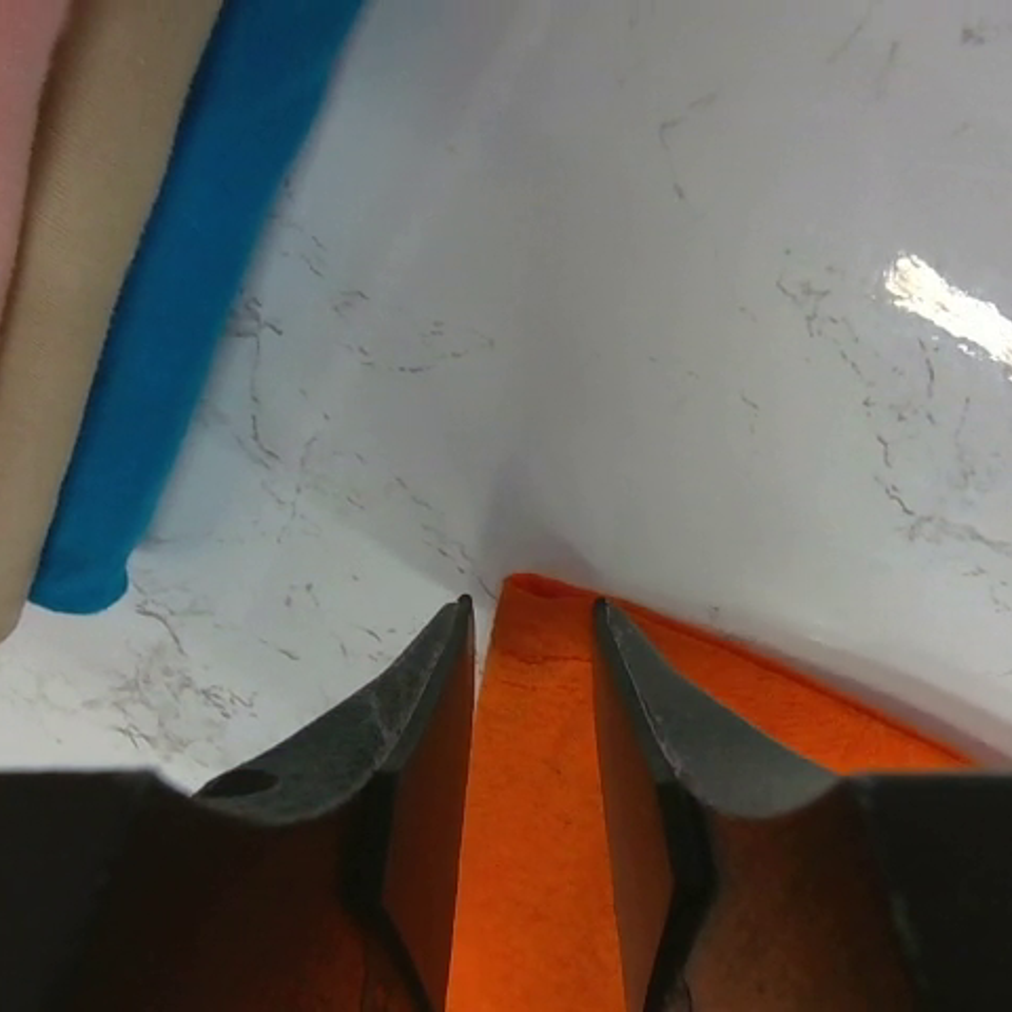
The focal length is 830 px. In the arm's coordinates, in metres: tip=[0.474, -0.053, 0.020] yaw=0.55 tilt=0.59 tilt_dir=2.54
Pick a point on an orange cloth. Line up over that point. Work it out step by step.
Orange cloth: pixel (534, 943)
Where the gripper would land: (539, 610)
Error right in the picture ≈ -0.001 m
Error up in the picture ≈ -0.085 m
Picture right, in the arm's axes = (cos(yaw), sin(yaw)) = (cos(0.55), sin(0.55)) = (0.853, 0.523)
Picture up, in the arm's axes = (-sin(yaw), cos(yaw)) = (-0.523, 0.853)
Move = error right × picture right + error up × picture up = -0.001 × (0.853, 0.523) + (-0.085) × (-0.523, 0.853) = (0.044, -0.073) m
Target = tip + move = (0.474, -0.053) + (0.044, -0.073) = (0.518, -0.126) m
Distance to move = √(0.044² + (-0.073)²) = 0.085 m
Lined up before moving (within 0.02 m)? 0.085 ≥ 0.02, so no
